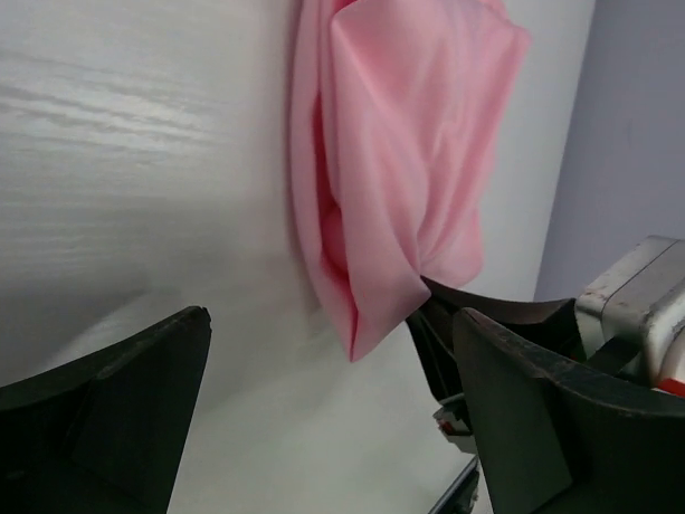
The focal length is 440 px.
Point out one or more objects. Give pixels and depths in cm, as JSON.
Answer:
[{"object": "pink t-shirt", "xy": [401, 139], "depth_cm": 22.6}]

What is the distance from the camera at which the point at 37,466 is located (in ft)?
0.223

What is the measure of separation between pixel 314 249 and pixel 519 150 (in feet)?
1.028

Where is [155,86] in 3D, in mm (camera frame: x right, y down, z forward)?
(-60, -55, 142)

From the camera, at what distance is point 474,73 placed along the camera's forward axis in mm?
287

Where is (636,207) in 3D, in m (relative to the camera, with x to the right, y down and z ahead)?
(0.425, -0.072, 0.622)

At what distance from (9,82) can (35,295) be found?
58mm

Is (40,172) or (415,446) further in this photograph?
(415,446)

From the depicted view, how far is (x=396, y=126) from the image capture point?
22.3cm

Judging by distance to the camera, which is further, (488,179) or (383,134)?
(488,179)

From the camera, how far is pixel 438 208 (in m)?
0.284

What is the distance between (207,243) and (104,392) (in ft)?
0.300

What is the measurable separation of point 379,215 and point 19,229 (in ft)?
0.438

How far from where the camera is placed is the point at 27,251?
12.4 centimetres

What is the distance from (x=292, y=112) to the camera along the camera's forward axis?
0.190 meters

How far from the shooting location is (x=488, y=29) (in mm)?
291

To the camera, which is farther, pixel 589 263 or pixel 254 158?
pixel 589 263

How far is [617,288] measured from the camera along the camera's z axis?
4.91 inches
